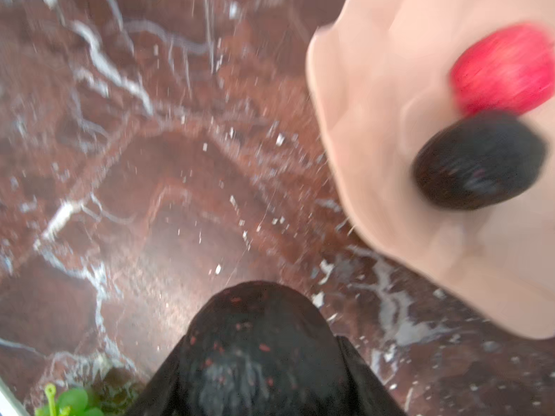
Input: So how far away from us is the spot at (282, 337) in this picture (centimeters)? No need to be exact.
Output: 7 centimeters
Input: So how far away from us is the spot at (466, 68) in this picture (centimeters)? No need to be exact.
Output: 18 centimeters
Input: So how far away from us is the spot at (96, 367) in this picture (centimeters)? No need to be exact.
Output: 18 centimeters
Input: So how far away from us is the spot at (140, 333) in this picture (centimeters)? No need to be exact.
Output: 18 centimeters
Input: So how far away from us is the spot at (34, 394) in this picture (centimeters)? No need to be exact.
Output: 18 centimeters
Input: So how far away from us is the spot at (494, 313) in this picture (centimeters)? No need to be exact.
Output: 13 centimeters
